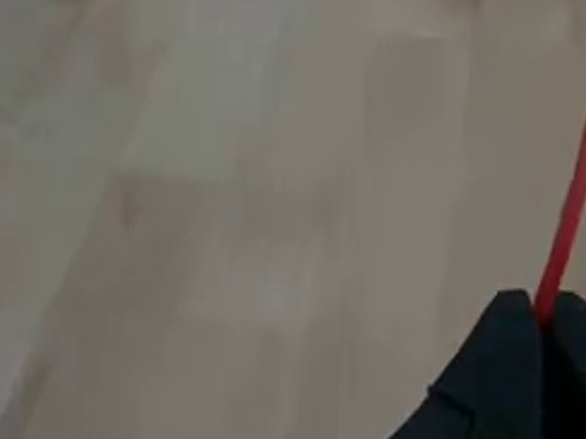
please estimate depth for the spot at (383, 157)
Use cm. Estimated at 30.1 centimeters.
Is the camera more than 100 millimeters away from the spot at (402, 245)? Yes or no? yes
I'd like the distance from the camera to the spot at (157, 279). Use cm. It's 27.9 centimeters away.
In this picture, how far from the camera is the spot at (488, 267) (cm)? I'd estimate 26.9 centimeters.
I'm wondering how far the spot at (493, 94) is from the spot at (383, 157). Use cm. Close to 5.8 centimeters.
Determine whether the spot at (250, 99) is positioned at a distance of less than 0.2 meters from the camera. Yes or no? no
